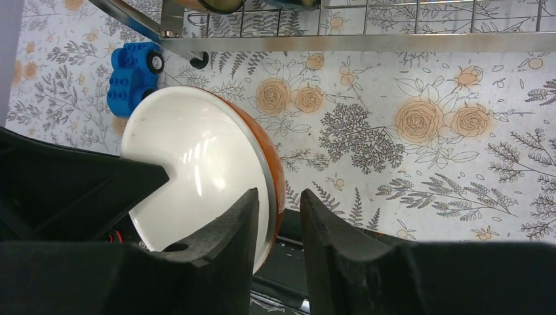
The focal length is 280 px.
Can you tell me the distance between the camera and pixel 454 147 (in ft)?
0.809

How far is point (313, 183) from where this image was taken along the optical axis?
11.33 inches

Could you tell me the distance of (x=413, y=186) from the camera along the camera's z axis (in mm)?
256

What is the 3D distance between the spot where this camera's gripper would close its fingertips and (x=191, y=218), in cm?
8.2

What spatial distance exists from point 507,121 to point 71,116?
0.527m

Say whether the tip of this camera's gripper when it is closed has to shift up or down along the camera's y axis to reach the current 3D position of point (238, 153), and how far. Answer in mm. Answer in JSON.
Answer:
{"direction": "up", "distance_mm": 23}

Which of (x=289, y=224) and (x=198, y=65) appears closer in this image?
(x=289, y=224)

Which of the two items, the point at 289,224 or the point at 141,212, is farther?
the point at 289,224

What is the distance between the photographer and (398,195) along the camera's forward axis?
260mm

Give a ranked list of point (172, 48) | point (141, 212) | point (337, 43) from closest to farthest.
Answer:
point (141, 212), point (337, 43), point (172, 48)

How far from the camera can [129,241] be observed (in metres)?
0.359

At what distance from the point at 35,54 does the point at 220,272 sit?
0.567m

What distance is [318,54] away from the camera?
0.290 metres

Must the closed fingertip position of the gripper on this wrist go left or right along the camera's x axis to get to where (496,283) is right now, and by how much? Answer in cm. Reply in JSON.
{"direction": "right", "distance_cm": 2.4}

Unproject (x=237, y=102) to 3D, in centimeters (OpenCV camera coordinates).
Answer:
(-4.9, -6.5, 32.0)

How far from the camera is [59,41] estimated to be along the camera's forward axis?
0.426m

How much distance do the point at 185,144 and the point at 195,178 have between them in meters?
0.026

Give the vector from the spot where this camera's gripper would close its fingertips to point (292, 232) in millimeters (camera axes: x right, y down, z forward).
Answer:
(13, 57, 148)

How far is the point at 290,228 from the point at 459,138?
179mm

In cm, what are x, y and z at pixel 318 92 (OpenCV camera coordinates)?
(3.9, -6.9, 28.9)

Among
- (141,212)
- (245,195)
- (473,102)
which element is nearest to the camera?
(245,195)

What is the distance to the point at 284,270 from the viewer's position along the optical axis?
293mm

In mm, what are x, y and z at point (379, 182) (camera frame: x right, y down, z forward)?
(93, 21, 266)

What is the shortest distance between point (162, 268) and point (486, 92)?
287 mm

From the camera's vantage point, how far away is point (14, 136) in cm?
13.1

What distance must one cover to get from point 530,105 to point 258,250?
0.248 m

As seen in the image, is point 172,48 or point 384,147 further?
point 172,48
